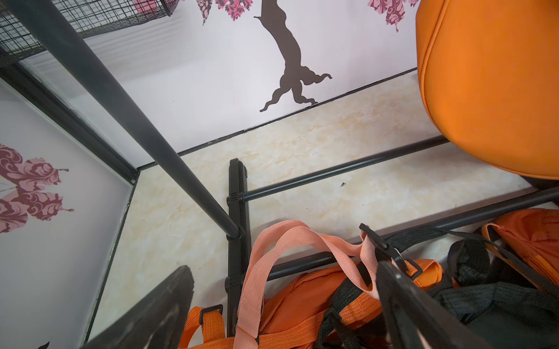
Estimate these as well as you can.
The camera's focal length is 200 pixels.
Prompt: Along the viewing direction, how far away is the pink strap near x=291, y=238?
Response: Roughly 11.9 inches

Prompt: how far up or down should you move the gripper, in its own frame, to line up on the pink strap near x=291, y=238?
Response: 5.5 inches down

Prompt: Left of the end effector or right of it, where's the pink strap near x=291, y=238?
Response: Right

